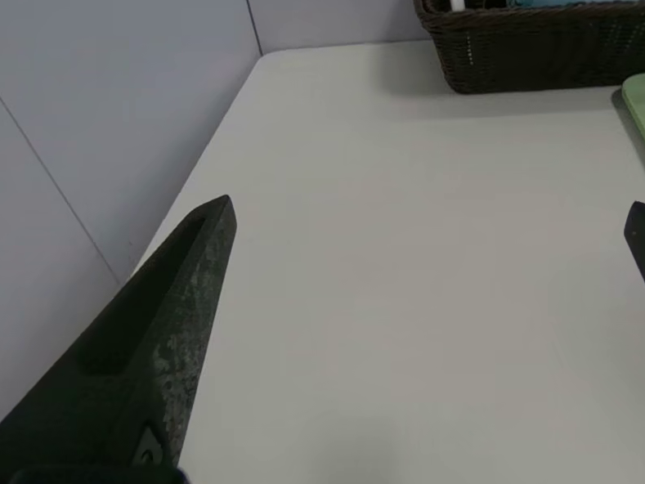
> distance camera the surface at x=362, y=92
I need it in centimeters.
about 59.9 centimeters
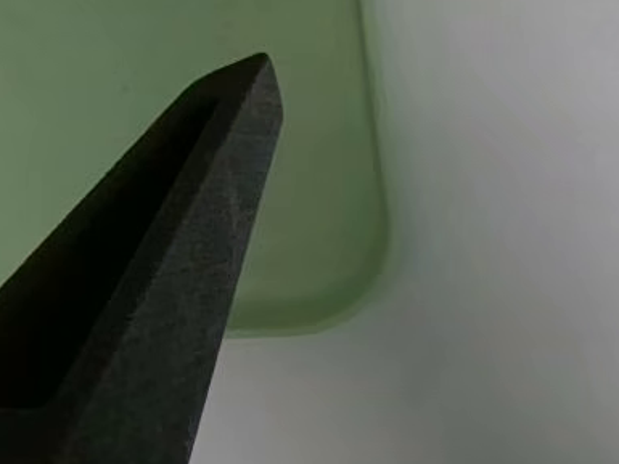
> distance camera the surface at x=610, y=336
I need it in centimeters.
about 30.3 centimeters
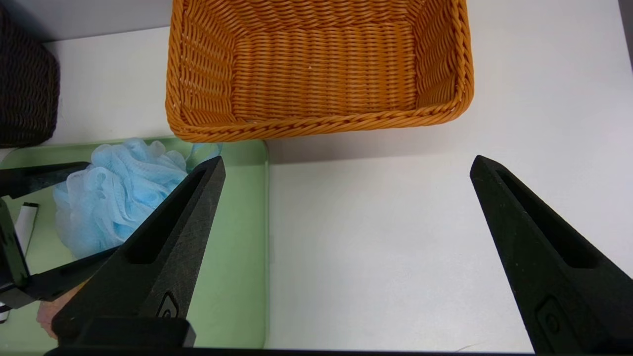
> distance camera the surface at x=291, y=194
I need it in centimeters.
about 38.1 centimeters
